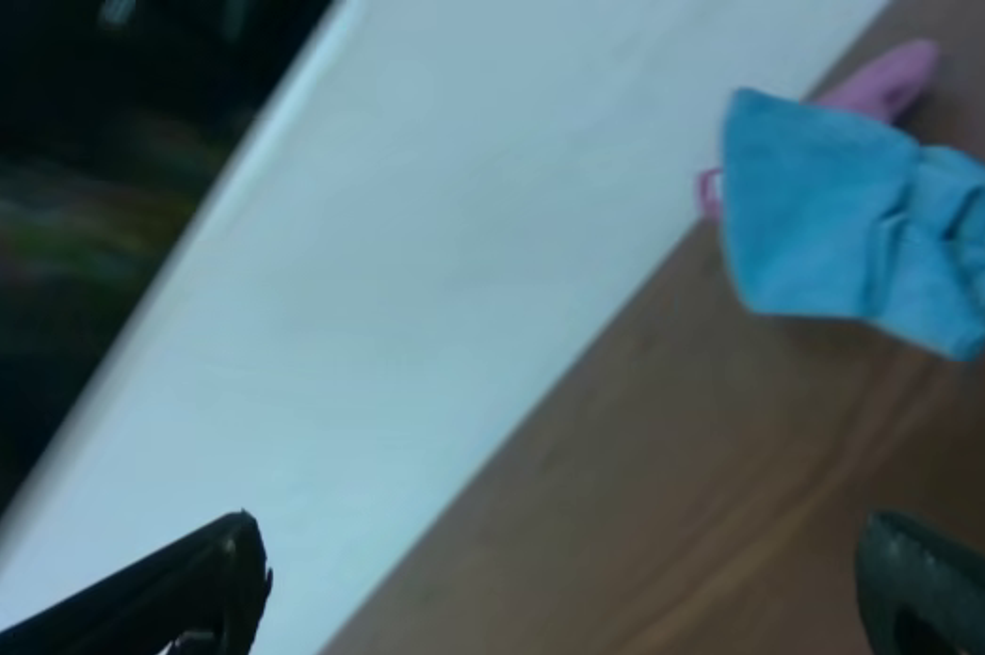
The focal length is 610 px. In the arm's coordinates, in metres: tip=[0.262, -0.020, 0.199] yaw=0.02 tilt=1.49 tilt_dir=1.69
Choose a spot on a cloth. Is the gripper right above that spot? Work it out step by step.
Cloth: at (872, 217)
Where the gripper would land: below the image
Gap right in the image ≈ 0.079 m
Gap up in the image ≈ 0.268 m
Image right, in the arm's axes = (cos(yaw), sin(yaw)) = (cos(0.02), sin(0.02)) = (1.000, 0.020)
Image up, in the arm's axes = (-sin(yaw), cos(yaw)) = (-0.020, 1.000)
Move = gap right · image right + gap up · image up = 0.079 · (1.000, 0.020) + 0.268 · (-0.020, 1.000) = (0.074, 0.270) m
Target = tip + move = (0.262, -0.020) + (0.074, 0.270) = (0.336, 0.250) m
Distance to move = √(0.074² + 0.270²) = 0.280 m
Lined up (within 0.02 m)? 0.280 ≥ 0.02, so no
